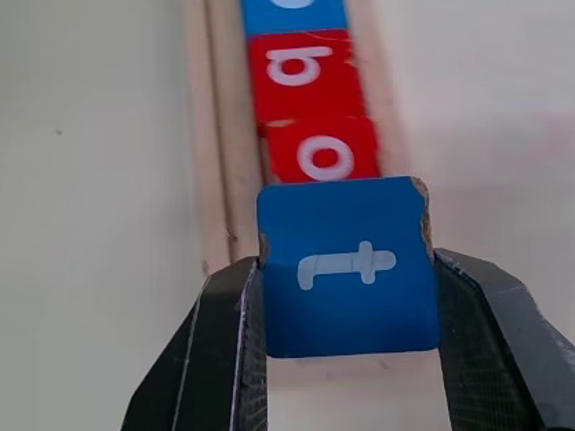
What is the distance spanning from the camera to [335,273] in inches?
3.77

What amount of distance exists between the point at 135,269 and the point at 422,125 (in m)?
0.095

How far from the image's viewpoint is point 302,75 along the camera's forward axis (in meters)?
0.158

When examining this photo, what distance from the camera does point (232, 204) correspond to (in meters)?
0.148

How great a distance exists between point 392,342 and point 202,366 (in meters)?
0.040

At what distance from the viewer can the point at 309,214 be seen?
10.1 centimetres

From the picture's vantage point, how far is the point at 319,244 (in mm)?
98

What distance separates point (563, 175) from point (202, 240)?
0.109m

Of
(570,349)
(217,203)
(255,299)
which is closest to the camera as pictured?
(570,349)

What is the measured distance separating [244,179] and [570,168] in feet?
0.322

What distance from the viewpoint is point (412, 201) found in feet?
0.330

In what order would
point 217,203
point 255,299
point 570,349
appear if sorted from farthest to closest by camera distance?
point 217,203 → point 255,299 → point 570,349

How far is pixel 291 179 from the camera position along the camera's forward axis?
14.5cm

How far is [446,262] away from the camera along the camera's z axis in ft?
0.302

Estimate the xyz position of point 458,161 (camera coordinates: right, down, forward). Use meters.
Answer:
(0.051, -0.016, 0.162)

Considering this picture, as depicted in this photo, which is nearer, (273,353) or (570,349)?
(570,349)

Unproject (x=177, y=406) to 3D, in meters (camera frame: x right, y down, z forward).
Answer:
(-0.013, 0.022, 0.061)

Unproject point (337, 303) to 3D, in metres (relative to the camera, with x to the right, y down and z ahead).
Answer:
(0.009, 0.015, 0.094)

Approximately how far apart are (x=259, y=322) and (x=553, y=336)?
4.5 cm

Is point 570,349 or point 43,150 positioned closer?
point 570,349

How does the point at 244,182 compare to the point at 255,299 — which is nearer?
the point at 255,299

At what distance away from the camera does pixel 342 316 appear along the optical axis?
0.094 meters

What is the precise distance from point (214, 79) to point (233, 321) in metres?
0.105
